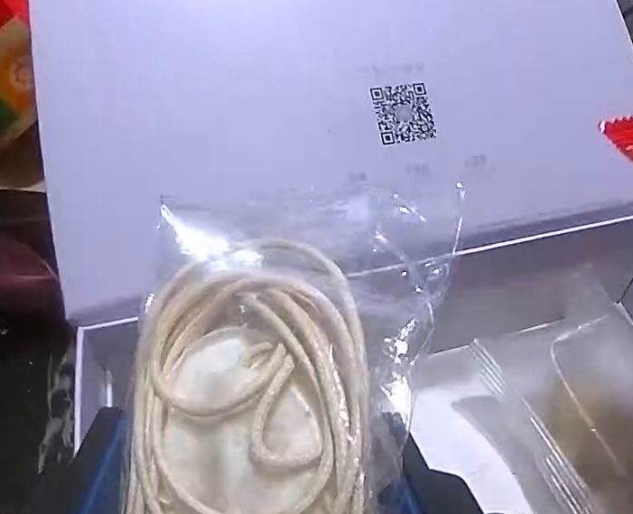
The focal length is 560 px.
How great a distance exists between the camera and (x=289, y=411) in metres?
0.10

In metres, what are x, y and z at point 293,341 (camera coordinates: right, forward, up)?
(-0.005, 0.111, -0.017)

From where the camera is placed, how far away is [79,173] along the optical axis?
0.15 m

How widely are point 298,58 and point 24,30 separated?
0.301 feet

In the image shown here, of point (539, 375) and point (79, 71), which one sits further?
point (539, 375)

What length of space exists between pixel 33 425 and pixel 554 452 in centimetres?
19.6

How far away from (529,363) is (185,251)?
139mm

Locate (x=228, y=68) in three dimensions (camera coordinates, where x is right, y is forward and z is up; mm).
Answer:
(-26, 161, 58)

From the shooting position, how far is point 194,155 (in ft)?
0.52

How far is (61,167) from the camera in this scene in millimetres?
151

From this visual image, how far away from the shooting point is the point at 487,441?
182 mm

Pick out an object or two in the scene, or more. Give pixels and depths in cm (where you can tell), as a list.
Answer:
- open lilac box (318,28): 16.6 cm
- clear sachet (590,425)
- bagged cord coil (251,452)

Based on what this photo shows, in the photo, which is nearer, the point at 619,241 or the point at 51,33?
the point at 51,33

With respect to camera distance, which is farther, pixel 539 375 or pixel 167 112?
pixel 539 375

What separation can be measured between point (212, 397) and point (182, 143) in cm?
8.3

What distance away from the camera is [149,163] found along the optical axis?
0.510 ft

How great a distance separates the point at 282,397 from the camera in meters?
0.11

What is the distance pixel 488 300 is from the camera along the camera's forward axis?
188mm
